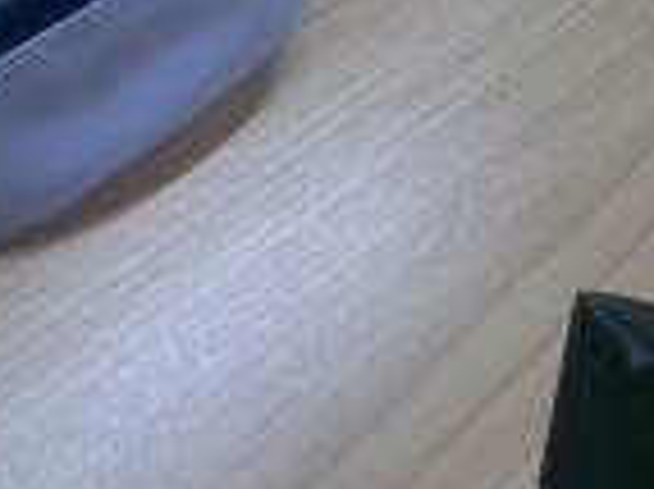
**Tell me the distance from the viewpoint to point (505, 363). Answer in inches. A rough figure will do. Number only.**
7

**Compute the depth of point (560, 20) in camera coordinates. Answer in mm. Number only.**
230

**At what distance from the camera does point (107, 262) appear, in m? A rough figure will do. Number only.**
0.18

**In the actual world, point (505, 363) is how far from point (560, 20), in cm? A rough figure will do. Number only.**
8

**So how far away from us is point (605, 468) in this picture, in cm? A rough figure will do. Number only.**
10

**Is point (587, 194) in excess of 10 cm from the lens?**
Yes.

